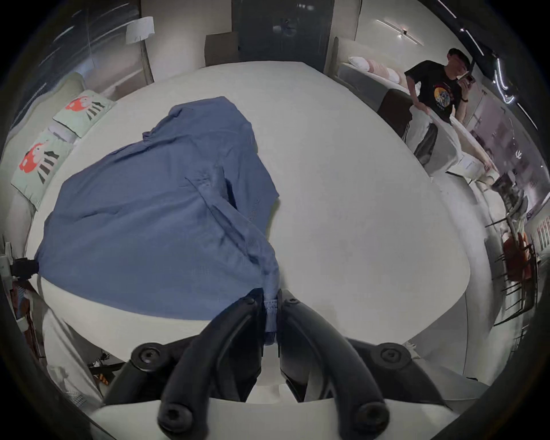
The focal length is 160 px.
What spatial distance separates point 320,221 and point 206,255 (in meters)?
0.130

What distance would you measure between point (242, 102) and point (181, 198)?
11.63 inches

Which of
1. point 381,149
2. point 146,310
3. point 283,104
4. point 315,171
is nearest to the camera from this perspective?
point 146,310

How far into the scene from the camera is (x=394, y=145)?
0.280 metres

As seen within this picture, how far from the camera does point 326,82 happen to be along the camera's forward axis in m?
0.488

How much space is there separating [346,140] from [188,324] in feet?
1.166

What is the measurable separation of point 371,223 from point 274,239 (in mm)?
123

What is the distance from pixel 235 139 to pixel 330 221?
0.605 ft

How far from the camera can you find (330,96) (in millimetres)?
388

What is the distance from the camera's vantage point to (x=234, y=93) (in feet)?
1.194

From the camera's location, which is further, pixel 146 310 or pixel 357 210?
pixel 357 210

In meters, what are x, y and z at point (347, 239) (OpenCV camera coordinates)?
(0.082, 0.021, 0.173)

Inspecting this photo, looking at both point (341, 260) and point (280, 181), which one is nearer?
point (341, 260)

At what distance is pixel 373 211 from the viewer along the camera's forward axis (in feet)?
0.622

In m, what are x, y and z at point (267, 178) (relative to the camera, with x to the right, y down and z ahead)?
(-0.010, -0.052, 0.196)

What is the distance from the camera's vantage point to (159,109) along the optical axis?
0.343 m

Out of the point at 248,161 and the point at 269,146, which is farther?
the point at 269,146

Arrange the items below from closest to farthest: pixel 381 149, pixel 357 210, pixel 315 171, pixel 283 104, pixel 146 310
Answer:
pixel 146 310
pixel 357 210
pixel 315 171
pixel 381 149
pixel 283 104

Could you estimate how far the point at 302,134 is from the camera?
257 mm

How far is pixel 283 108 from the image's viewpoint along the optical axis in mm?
312

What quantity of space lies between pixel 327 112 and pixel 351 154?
0.162 m

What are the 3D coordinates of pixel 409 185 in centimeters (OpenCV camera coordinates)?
(23.9, -6.4, 22.2)

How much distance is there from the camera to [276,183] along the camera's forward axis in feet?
0.650
